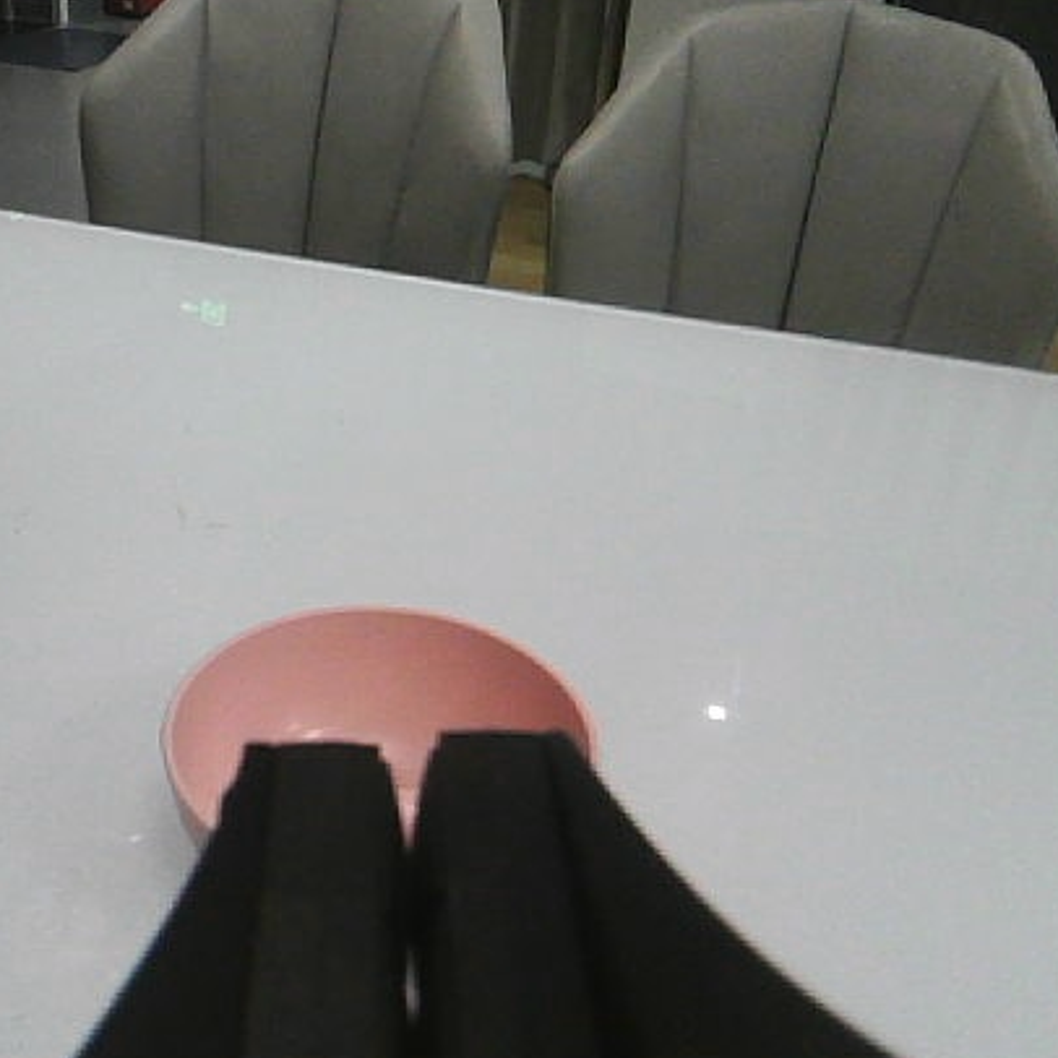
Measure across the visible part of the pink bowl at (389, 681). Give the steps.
True span ≈ 13.6 cm
Opposite edges: (164, 728), (583, 707)
Span in the image = √((583 - 164)² + (728 - 707)²) = 420 px
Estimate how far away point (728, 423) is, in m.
0.764
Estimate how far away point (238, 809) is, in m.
0.099
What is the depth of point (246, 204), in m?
1.461
